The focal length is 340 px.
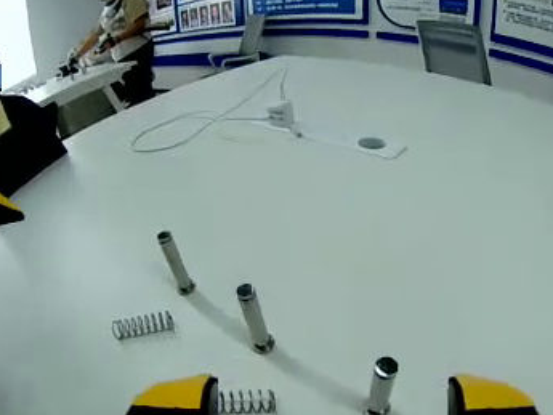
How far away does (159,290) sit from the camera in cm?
28.1

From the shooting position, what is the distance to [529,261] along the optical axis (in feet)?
0.807

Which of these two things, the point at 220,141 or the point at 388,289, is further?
the point at 220,141

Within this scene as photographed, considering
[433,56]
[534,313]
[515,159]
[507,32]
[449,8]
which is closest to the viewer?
[534,313]

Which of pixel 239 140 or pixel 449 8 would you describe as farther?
pixel 449 8

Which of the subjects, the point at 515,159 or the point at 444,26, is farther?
the point at 444,26

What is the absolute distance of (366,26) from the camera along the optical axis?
2.048 metres

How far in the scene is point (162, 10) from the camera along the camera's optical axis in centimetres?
344.2

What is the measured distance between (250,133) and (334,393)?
44.8cm

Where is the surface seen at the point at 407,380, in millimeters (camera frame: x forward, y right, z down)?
(184, 81, 112)

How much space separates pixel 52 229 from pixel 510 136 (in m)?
0.742

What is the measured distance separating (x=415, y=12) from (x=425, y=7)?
0.251 ft

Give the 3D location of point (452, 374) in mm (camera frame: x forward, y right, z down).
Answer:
(180, 112, 111)

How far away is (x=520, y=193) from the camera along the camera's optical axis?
0.338m

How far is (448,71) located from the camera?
121.7 centimetres

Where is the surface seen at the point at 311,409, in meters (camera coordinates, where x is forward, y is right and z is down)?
(0.179, 0.017, 0.123)

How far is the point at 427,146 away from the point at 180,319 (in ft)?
1.344

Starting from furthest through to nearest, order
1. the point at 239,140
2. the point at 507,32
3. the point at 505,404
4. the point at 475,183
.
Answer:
the point at 507,32
the point at 239,140
the point at 475,183
the point at 505,404

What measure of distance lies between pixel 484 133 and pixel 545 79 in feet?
5.248

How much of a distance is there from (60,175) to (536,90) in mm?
2216

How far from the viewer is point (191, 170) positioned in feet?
1.531

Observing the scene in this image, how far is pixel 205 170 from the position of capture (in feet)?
1.517

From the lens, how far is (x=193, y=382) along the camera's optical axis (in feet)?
0.324
